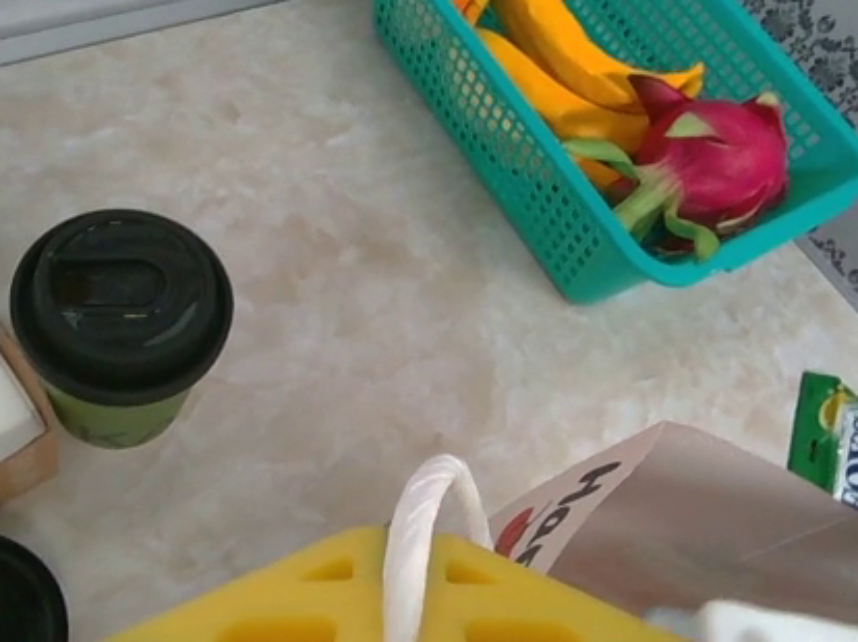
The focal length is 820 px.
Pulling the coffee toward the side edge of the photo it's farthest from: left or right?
right
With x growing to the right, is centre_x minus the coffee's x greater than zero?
yes
